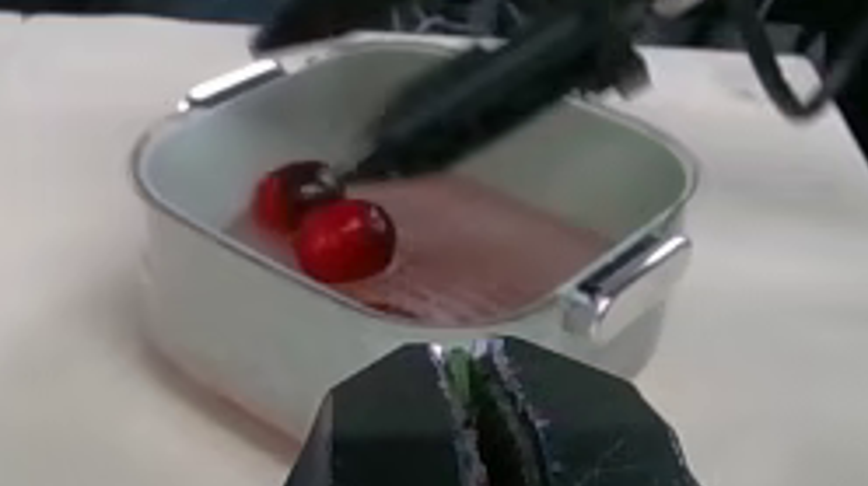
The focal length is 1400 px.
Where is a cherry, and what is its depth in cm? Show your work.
Position in the image: (348, 239)
Endpoints: (295, 239), (397, 239)
Size in the image = 397 - 295 = 102 px
Actual size ~ 3.1 cm
Depth = focal length * actual size / size in the image = 1400 * 3.1 / 102 = 42.5 cm
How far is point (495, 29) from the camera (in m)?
0.444
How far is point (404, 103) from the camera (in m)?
0.397
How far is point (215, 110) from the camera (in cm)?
44.3
